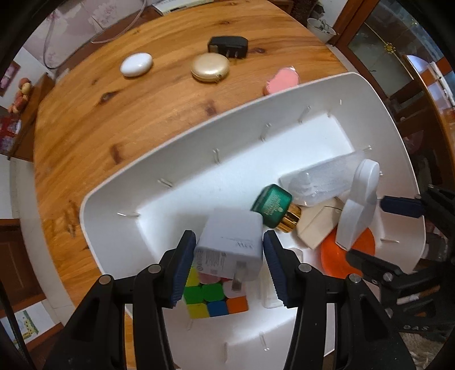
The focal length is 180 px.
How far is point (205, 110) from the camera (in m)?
0.198
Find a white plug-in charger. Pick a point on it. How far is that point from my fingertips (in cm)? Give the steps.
Where the fingertips would meet: at (227, 236), depth ≈ 13.1 cm
White plug-in charger: at (228, 251), depth ≈ 10.0 cm
Forward = object depth - fingertip depth = 10.0 - 13.1 = -3.1 cm
Right of the fingertips ≈ 0.0 cm
Down from the fingertips ≈ 0.2 cm
Total distance = sqrt(forward^2 + right^2 + down^2) = sqrt((-3.1)^2 + 0.0^2 + 0.2^2) = 3.1 cm
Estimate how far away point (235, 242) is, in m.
0.107
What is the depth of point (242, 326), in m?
0.174
